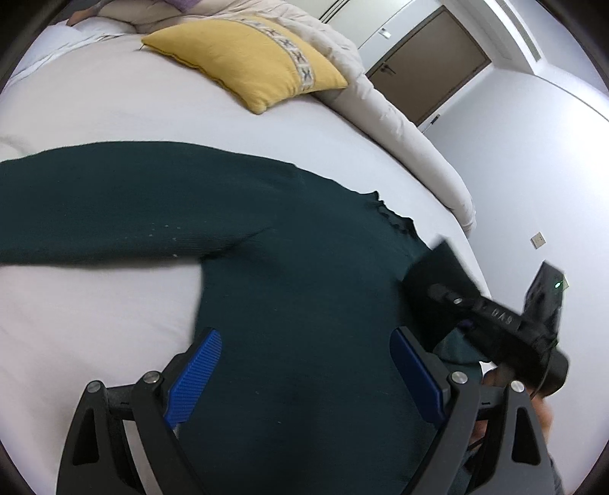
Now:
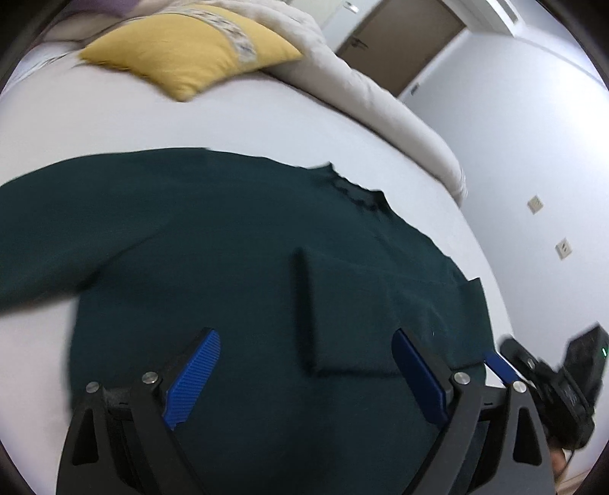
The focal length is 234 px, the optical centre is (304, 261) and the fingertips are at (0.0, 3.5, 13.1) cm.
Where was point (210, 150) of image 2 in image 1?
[295, 166]
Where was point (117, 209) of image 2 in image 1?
[234, 198]
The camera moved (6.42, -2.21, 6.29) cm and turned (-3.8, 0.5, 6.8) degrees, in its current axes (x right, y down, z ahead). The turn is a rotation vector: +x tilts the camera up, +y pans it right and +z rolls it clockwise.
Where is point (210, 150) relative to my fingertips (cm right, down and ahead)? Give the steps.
Match in image 1: (295, 166)
Lens distortion: too large to triangulate
Depth: about 19.9 cm
Right of the camera: about -9.4 cm
Down from the camera: about -11.0 cm
From the fingertips = (right, down, depth) - fingertips = (-9.4, -11.0, 19.9) - (0.0, 3.5, 13.1) = (-9.4, -14.5, 6.8) cm
Between the fingers? no
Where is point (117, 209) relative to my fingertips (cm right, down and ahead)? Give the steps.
Match in image 1: (234, 198)
Lens distortion: too large to triangulate
Depth: about 12.6 cm
Right of the camera: about -13.6 cm
Down from the camera: about -3.8 cm
From the fingertips = (right, down, depth) - fingertips = (-13.6, -3.8, 12.6) - (0.0, 3.5, 13.1) = (-13.6, -7.3, -0.5) cm
Between the fingers? no
